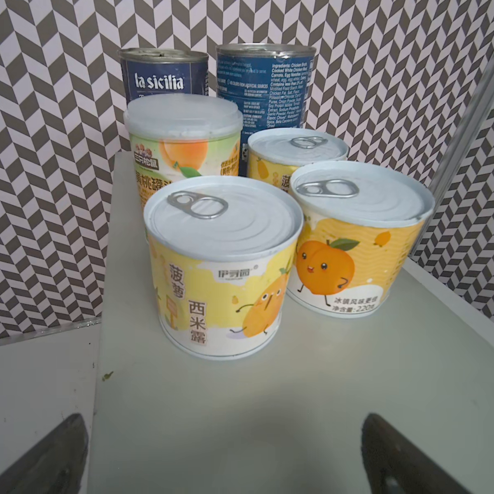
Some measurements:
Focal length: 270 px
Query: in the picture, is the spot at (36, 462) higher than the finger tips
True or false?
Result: false
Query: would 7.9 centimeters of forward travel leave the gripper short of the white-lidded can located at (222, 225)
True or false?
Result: false
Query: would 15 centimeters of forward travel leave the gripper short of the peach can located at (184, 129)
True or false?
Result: false
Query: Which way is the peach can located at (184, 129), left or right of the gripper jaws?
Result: left
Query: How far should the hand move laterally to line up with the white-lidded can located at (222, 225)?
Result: 0.3 centimeters right
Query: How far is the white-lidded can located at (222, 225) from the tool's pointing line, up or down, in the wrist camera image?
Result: 4.8 centimeters up
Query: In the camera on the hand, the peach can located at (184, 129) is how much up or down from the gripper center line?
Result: 8.5 centimeters up
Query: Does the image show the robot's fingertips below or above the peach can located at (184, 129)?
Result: below
